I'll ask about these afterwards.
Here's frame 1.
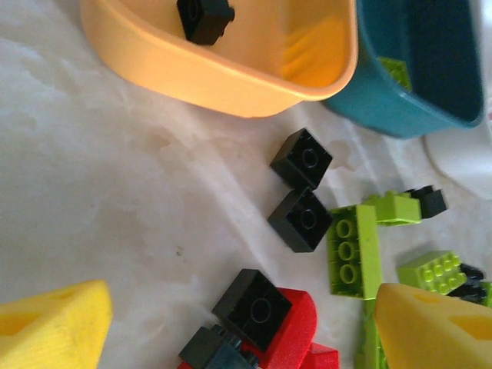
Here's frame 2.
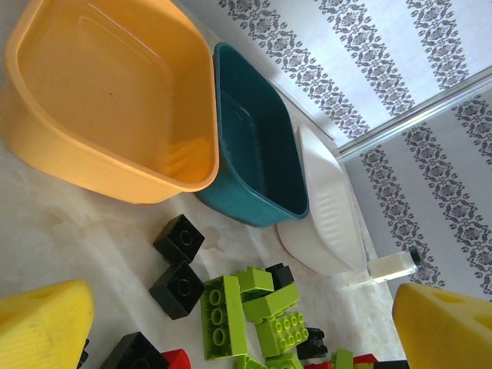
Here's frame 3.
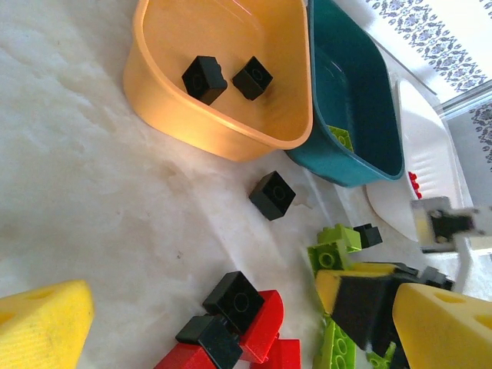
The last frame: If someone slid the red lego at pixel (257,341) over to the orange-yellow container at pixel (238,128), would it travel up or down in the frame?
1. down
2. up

2. up

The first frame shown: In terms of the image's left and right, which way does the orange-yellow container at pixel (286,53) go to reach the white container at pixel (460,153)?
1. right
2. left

1. right

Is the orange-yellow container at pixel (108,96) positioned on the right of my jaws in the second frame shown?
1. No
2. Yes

1. No

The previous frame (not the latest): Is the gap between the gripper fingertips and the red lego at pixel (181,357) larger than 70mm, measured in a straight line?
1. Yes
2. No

1. Yes

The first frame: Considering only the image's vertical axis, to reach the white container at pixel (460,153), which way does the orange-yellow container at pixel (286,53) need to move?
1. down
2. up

1. down

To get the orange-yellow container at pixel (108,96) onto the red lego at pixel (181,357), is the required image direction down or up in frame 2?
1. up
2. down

2. down

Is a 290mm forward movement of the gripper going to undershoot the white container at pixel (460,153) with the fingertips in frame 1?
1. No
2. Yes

1. No

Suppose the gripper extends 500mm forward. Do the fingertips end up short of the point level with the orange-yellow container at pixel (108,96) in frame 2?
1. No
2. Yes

1. No

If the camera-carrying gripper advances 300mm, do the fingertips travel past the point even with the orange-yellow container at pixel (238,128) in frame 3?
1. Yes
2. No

1. Yes

